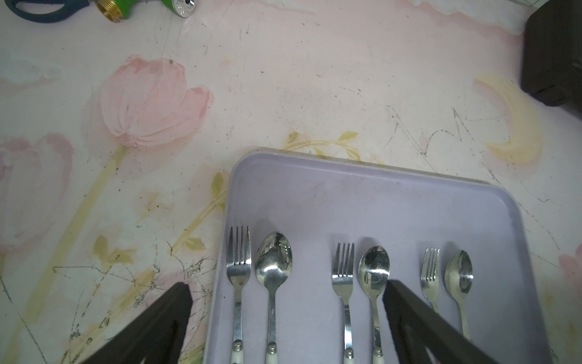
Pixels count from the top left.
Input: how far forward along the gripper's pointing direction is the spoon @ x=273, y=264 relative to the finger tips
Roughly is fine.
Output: 3 in.
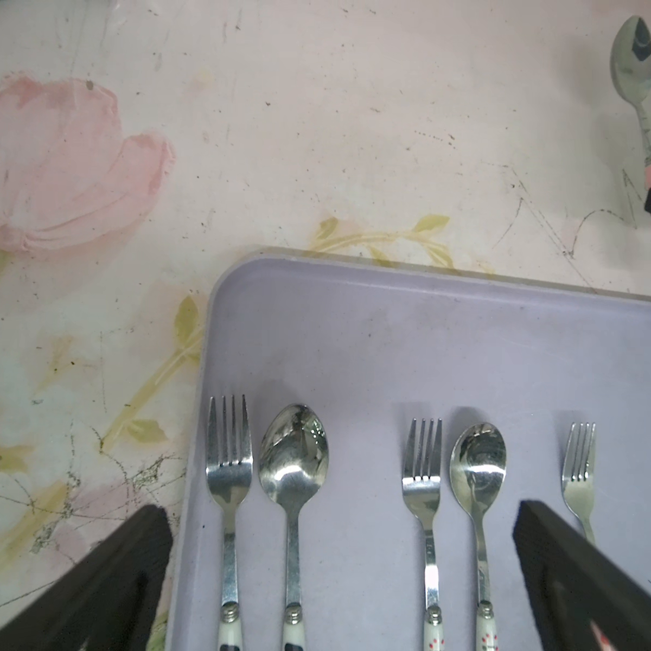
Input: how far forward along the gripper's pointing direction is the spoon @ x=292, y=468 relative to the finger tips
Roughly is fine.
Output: 3 in.
